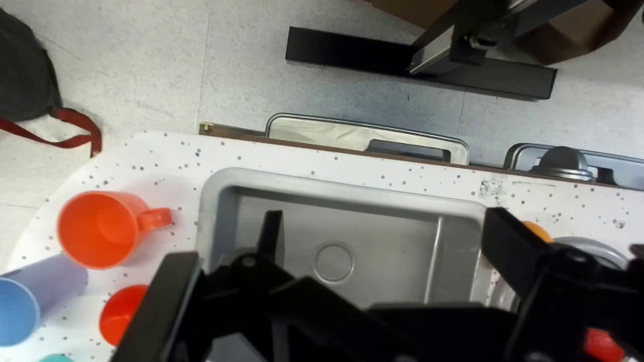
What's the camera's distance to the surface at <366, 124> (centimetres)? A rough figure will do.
45 centimetres

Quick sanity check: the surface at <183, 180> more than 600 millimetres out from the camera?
no

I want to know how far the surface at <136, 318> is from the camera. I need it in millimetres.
89 millimetres

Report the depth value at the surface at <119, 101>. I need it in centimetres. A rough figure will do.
88 centimetres

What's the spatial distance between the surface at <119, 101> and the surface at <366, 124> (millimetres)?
698 millimetres

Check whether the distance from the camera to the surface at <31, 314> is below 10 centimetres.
no

